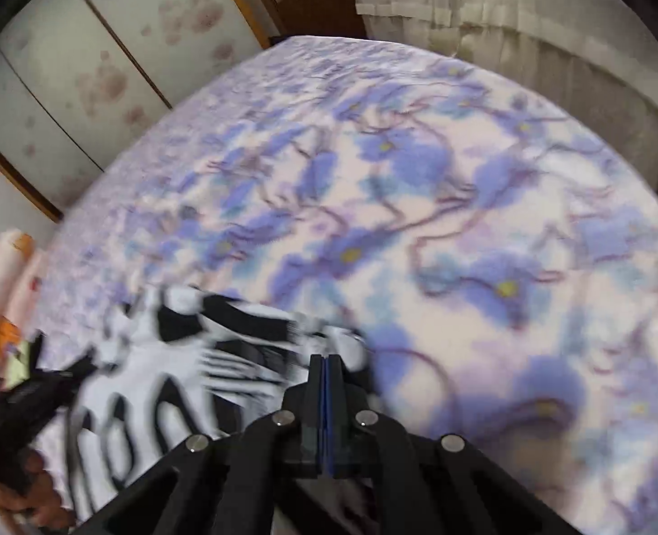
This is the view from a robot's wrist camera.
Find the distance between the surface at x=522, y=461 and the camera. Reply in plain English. Along the camera's viewing axis, the surface at x=522, y=461 is 7.1 centimetres out.
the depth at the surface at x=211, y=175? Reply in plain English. From the viewpoint of this photo, the surface at x=211, y=175 is 31.4 centimetres away.
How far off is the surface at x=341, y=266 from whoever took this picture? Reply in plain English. The camera sees the surface at x=341, y=266 at a depth of 17.1 centimetres.
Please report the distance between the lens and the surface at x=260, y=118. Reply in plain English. The estimated depth of the surface at x=260, y=118 from the camera is 35.6 centimetres.
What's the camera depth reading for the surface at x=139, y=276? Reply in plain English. In this image, the depth of the surface at x=139, y=276 is roughly 26.1 centimetres.
